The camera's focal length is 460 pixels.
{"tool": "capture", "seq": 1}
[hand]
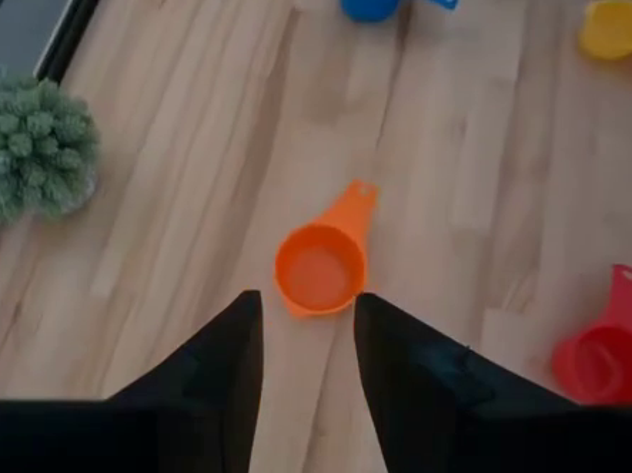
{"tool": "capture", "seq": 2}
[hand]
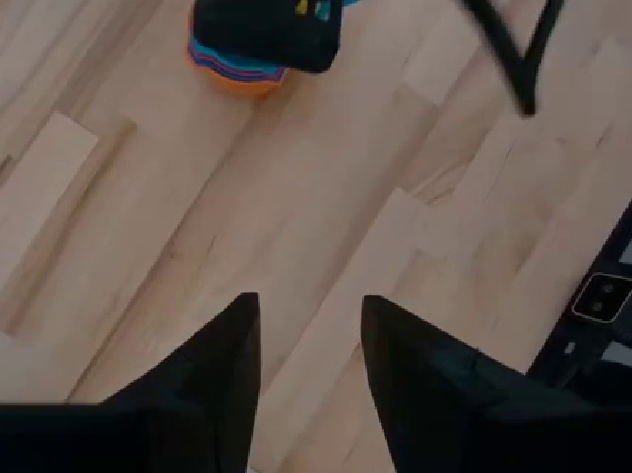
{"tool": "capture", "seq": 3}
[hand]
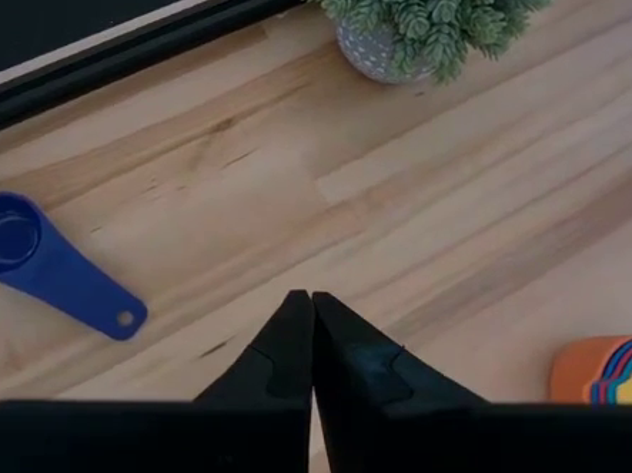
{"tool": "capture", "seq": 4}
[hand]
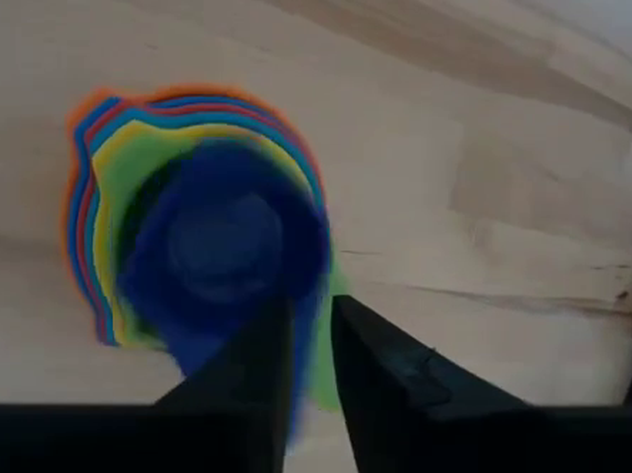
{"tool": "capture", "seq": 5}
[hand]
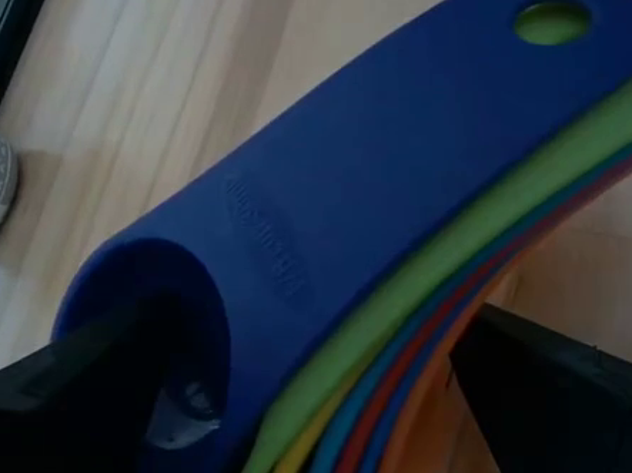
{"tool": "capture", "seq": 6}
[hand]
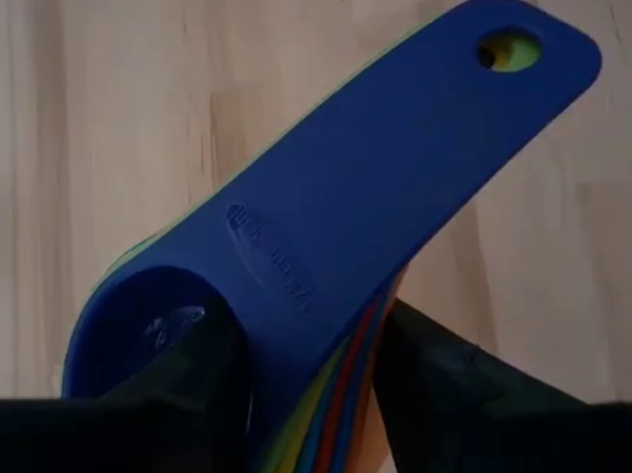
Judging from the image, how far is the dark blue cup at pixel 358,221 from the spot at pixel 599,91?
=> 8.4 inches
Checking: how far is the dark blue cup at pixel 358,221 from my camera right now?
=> 3.2 inches
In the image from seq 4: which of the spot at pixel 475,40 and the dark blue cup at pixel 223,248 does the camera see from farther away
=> the spot at pixel 475,40
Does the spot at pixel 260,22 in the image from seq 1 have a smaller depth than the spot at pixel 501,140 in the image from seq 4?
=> nope
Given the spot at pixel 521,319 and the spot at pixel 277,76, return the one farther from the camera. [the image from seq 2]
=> the spot at pixel 521,319
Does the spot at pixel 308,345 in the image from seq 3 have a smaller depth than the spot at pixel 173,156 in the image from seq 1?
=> yep
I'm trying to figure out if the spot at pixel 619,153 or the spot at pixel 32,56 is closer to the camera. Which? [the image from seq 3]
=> the spot at pixel 32,56
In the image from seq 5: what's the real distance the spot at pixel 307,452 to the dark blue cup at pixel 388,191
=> 1.6 inches
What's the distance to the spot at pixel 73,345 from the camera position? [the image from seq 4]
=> 7.2 inches
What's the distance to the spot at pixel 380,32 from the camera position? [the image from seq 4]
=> 8.6 inches
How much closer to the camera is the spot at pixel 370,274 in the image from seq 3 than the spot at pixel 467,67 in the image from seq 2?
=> 3.5 inches
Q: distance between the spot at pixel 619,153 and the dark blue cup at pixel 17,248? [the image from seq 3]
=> 18.0 inches
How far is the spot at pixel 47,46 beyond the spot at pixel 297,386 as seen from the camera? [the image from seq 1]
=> 3.7 inches
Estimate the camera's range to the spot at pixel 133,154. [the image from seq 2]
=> 14.6 inches
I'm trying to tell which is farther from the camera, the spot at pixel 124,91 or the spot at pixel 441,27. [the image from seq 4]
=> the spot at pixel 441,27
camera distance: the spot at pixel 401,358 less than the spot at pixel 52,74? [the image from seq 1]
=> yep
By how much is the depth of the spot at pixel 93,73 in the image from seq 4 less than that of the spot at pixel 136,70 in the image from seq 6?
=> 5.4 inches
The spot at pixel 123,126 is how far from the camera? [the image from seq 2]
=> 14.5 inches
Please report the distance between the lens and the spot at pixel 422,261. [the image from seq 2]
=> 16.5 inches
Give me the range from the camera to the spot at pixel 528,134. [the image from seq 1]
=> 20.9 inches
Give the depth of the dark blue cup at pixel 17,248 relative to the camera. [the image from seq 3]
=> 11.1 inches
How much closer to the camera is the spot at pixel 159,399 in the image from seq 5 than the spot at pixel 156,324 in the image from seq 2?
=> 11.2 inches
